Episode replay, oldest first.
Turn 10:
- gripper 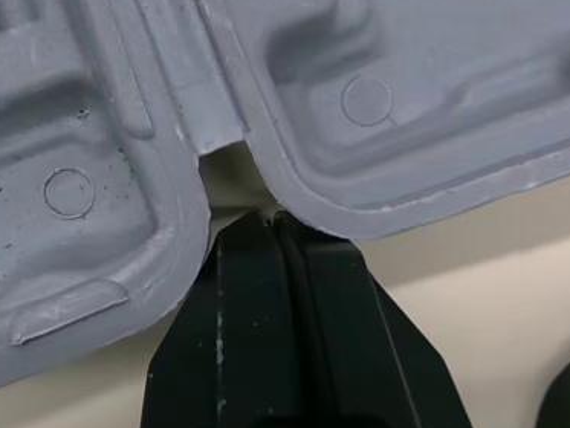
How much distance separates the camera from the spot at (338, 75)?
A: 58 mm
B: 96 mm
B
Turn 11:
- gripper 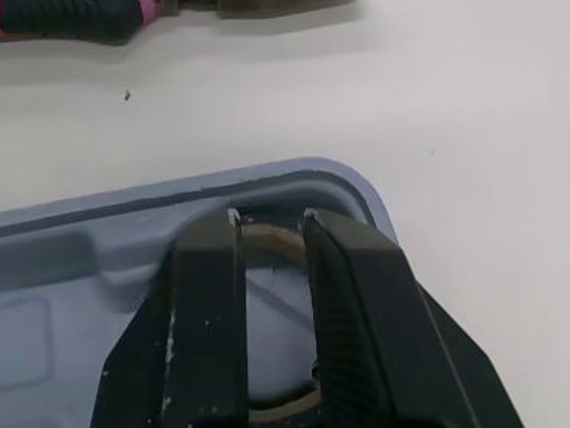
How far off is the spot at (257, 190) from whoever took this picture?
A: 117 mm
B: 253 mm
A
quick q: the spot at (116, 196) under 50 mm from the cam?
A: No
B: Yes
A
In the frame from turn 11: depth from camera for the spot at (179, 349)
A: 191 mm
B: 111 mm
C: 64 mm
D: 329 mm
C
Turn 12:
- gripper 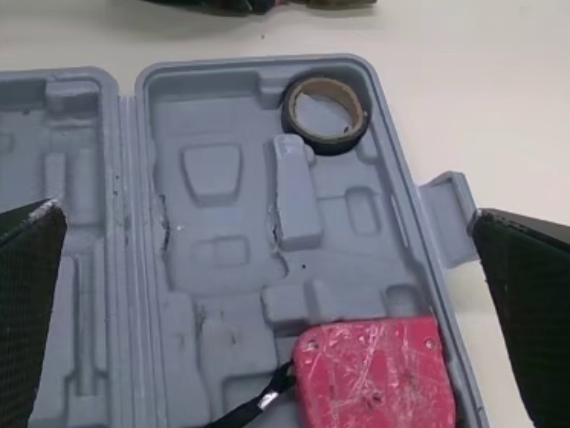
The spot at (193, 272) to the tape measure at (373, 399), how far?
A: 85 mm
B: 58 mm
A
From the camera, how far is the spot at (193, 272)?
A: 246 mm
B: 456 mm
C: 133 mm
A
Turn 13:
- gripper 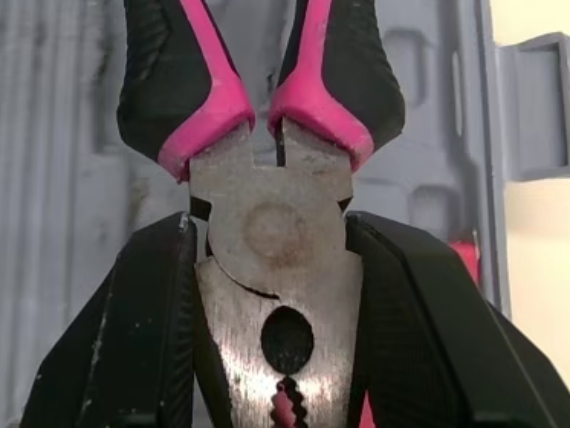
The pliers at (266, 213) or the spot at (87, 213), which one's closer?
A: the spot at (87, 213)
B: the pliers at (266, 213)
B
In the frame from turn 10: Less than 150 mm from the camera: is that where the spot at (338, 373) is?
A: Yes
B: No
A
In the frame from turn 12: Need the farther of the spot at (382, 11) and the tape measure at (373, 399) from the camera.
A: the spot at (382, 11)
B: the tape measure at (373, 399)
A
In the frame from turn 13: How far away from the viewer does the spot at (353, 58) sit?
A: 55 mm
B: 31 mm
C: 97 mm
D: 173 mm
C
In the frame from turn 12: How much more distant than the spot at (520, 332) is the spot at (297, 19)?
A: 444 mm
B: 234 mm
B
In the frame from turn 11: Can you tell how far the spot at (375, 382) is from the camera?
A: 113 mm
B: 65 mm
B
